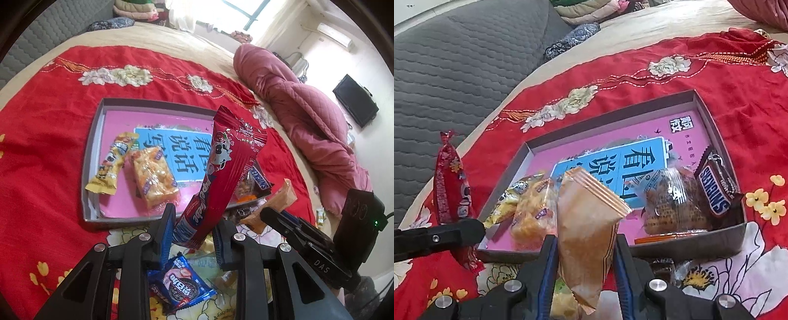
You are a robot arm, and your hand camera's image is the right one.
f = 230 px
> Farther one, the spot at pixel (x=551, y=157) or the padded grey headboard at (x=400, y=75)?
The padded grey headboard at (x=400, y=75).
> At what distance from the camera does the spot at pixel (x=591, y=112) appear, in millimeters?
About 436 millimeters.
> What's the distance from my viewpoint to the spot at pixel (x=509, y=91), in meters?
About 1.03 meters.
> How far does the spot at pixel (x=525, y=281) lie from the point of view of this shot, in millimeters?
About 79 millimeters.
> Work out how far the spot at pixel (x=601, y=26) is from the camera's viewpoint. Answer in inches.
About 56 inches.
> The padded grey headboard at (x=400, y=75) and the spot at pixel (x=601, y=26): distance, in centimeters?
About 127 centimeters.
